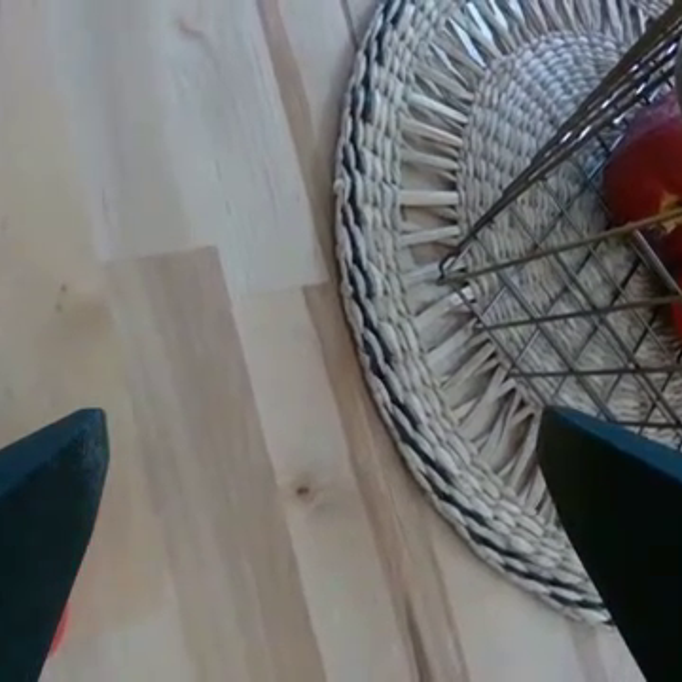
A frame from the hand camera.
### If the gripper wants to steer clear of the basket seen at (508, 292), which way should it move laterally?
left

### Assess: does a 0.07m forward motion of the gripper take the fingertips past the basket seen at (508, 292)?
no

